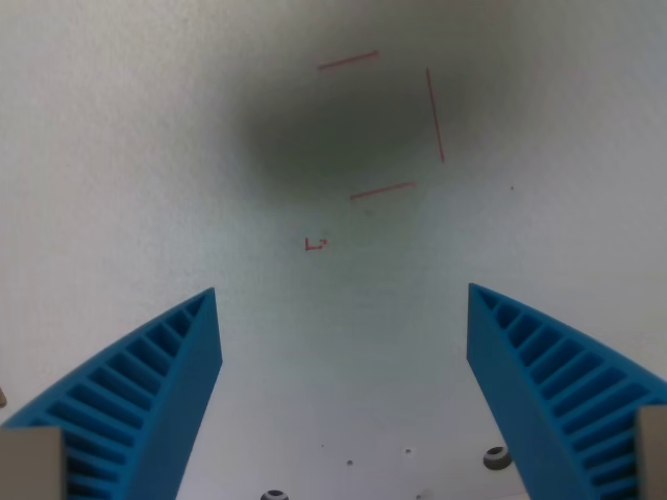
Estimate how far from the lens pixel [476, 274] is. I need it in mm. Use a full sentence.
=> Measured from the camera, pixel [476, 274] is 346mm away.
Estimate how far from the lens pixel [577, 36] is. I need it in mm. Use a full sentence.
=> Measured from the camera, pixel [577, 36] is 295mm away.
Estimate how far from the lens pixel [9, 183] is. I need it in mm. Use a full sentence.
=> Measured from the camera, pixel [9, 183] is 316mm away.
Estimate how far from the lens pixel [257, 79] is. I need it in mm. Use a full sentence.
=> Measured from the camera, pixel [257, 79] is 299mm away.
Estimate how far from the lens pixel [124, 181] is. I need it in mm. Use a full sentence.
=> Measured from the camera, pixel [124, 181] is 318mm away.
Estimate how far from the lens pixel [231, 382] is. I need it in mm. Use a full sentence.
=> Measured from the camera, pixel [231, 382] is 370mm away.
